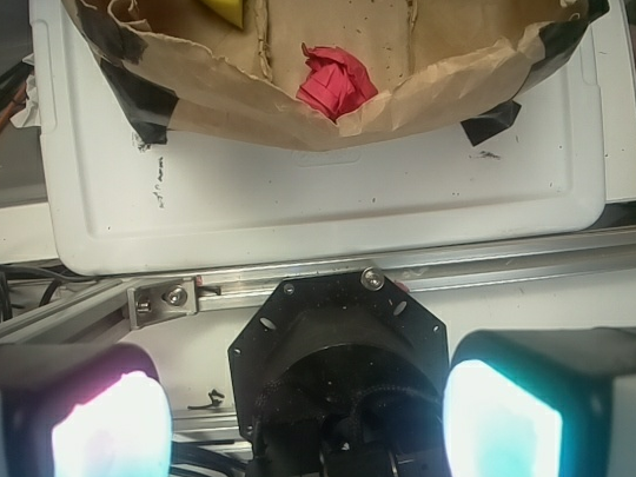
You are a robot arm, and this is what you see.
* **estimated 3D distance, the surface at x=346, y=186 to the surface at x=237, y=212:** 7.8 cm
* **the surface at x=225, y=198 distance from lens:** 26.6 cm
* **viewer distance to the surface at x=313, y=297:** 26.1 cm
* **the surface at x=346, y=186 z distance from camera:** 27.2 cm
